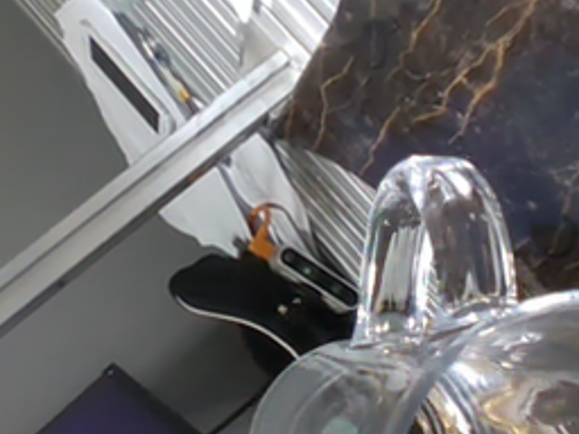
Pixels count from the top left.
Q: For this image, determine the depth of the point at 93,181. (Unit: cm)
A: 139.9
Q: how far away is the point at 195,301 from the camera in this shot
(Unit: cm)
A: 88.1
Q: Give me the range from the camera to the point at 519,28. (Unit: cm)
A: 48.3
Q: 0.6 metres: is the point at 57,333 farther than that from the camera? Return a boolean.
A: true
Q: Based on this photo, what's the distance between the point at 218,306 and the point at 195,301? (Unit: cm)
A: 2.5
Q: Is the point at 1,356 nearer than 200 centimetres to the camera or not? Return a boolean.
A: true
